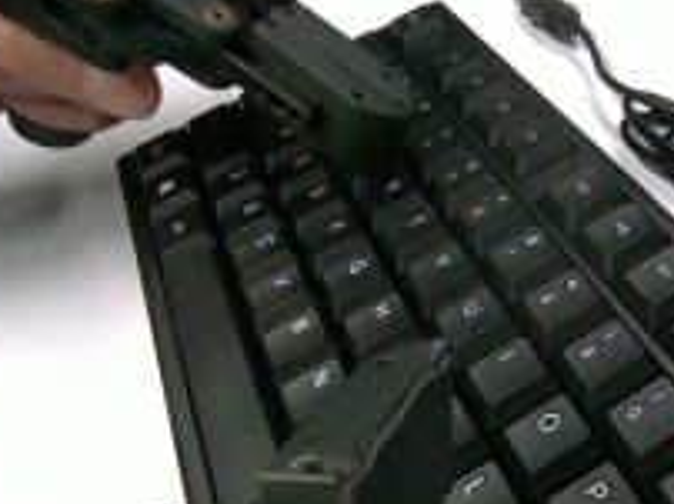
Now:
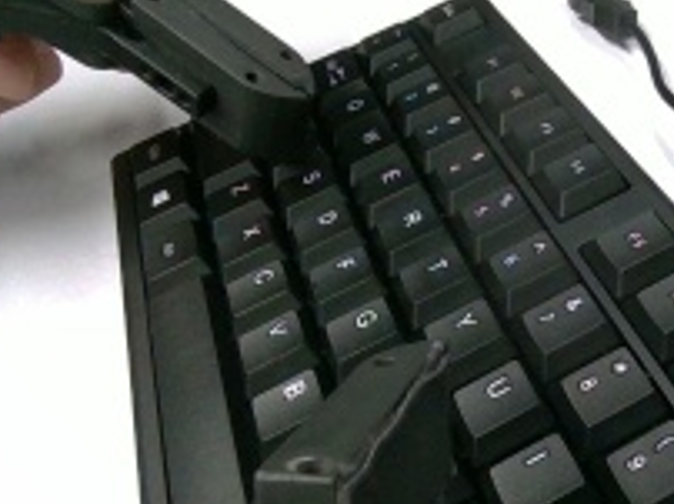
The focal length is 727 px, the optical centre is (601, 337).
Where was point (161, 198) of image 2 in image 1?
[168, 188]
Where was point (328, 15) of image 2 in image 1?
hidden
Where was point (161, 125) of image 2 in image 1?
[157, 134]
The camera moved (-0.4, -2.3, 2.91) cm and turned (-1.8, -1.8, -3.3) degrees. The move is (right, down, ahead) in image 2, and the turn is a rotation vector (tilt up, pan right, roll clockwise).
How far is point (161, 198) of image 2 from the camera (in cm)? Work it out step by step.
Same point in image 1: (168, 188)
Lens distortion: small
Without the rotation = (168, 188) rotated by (1.8, 1.8, 3.3) degrees = (205, 143)
Parallax in y = 143 - 198 = -55 px
Pixels from centre = 143 - 337 = -194 px
Depth = (focal length * move down - pixels from centre * move ahead) / parallax = (727 * (-2.3) - (-194) * 2.91) / (-55) = (-1672.1 - (-564.54)) / (-55) = -1107.56 / (-55) = 20.1 cm
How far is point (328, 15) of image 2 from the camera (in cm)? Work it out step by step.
Same point in image 1: hidden, so can't triangulate
Depth ~ 28.3 cm
